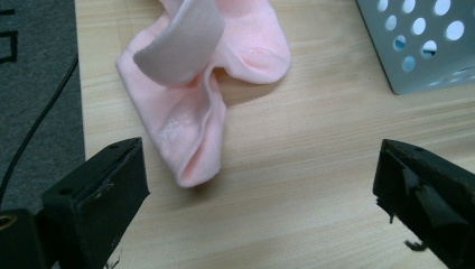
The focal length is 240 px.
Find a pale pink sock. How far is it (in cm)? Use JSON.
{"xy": [182, 110], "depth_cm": 13.9}
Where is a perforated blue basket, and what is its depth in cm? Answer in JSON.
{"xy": [421, 30], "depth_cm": 13.8}
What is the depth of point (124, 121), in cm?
15.0
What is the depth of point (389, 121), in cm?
16.5
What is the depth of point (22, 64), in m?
0.798
